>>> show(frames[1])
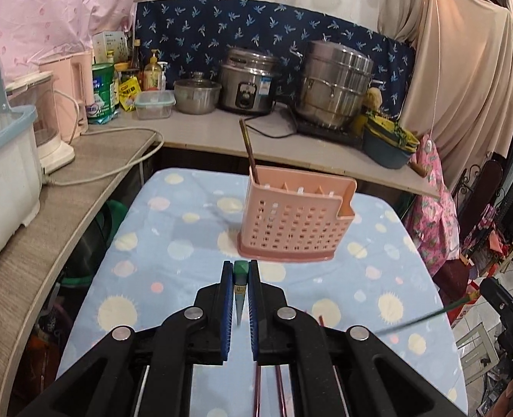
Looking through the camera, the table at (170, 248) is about 385 millimeters away.
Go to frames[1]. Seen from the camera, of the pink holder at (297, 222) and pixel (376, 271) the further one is pixel (376, 271).
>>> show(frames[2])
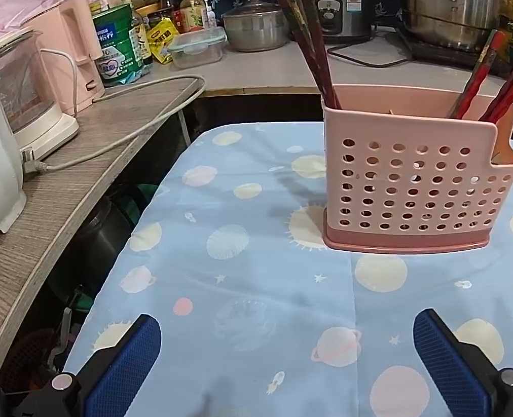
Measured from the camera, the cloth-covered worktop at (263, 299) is 270 millimeters away.
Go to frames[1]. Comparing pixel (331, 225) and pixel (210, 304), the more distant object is pixel (331, 225).
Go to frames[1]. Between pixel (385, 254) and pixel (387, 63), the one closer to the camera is pixel (385, 254).
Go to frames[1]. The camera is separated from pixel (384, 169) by 784 millimeters.
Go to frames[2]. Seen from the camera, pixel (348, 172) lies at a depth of 244 millimeters.
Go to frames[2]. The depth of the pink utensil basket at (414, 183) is 229 millimeters.
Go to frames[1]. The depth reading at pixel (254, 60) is 752 millimeters.
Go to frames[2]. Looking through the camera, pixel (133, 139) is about 406 millimeters away.
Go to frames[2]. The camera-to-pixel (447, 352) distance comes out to 74 millimeters.
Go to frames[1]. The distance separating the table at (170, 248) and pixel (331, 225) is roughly 275 millimeters.
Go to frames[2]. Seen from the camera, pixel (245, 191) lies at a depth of 385 millimeters.
